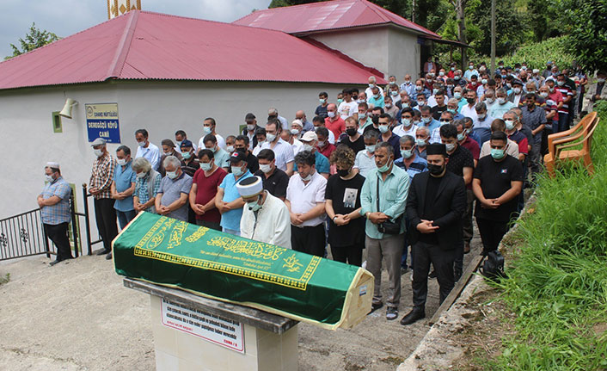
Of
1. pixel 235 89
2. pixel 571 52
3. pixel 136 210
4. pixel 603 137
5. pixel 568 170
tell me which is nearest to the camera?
pixel 568 170

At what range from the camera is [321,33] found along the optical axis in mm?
25250

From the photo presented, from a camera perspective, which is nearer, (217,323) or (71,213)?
(217,323)

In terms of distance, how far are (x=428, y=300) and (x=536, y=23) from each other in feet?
169

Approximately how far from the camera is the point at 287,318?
3.69 metres

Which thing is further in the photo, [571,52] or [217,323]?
[571,52]

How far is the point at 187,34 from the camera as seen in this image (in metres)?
18.0

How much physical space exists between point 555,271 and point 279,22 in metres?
26.2

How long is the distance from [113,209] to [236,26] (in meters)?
14.6

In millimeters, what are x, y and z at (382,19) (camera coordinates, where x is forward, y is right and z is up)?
(23500, 3874, 8171)

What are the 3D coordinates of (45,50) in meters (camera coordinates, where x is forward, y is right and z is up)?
(18.20, -9.85, 5.15)

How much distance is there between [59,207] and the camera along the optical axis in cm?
943

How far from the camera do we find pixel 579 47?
10242 millimetres

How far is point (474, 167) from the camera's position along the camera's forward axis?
22.4 ft

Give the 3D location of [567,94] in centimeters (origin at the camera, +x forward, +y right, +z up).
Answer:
(1298, 717, 248)

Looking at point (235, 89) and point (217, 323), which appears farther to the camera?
point (235, 89)

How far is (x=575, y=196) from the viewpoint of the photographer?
438cm

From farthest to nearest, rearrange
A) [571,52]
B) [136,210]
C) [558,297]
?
1. [571,52]
2. [136,210]
3. [558,297]

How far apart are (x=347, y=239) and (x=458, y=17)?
103ft

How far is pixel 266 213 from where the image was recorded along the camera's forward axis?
15.9ft

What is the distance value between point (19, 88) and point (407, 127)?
12.8m

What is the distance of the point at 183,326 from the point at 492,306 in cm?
272

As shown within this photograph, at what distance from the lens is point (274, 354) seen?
4.09 meters
